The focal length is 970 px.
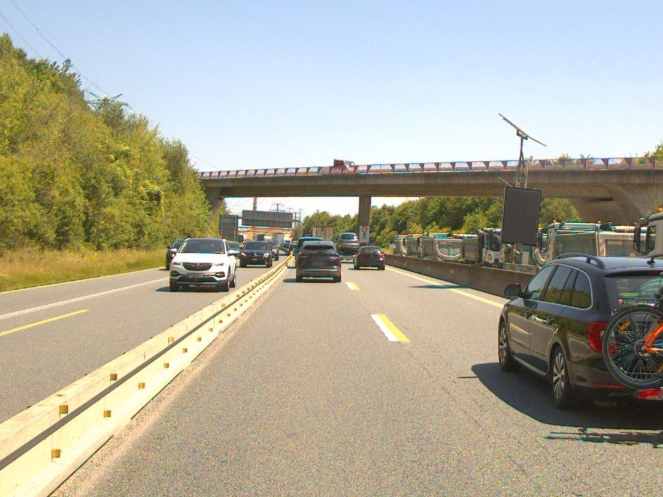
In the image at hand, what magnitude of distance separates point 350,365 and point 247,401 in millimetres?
3008

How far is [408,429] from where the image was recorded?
815 centimetres

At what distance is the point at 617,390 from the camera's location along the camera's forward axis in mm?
8174

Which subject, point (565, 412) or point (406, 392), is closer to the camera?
point (565, 412)

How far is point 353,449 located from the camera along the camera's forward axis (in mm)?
7319

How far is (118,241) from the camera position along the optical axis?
64.1 meters

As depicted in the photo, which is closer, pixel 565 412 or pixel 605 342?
pixel 605 342

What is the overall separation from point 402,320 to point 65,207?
31483 millimetres

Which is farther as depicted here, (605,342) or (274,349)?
(274,349)

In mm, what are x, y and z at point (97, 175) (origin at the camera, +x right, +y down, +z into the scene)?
(-13442, -3975, 55815)

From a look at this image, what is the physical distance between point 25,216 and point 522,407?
108ft

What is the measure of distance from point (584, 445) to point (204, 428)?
10.1 ft

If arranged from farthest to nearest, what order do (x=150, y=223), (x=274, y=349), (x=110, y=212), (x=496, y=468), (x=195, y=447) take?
(x=150, y=223) > (x=110, y=212) > (x=274, y=349) > (x=195, y=447) > (x=496, y=468)

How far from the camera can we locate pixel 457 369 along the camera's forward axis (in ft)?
39.6

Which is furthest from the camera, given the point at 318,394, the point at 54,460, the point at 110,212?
the point at 110,212

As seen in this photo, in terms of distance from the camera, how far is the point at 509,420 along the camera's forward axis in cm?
849

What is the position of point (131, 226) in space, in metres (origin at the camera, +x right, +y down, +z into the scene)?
(-13.64, -1.46, 66.21)

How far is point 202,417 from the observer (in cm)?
849

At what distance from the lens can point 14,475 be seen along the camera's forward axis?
17.2ft

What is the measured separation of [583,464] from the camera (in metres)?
6.98

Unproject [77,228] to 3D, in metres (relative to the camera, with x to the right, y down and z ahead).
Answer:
(-13.59, -1.03, 52.07)

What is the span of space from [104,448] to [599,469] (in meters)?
3.59

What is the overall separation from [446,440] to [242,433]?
1.64 meters
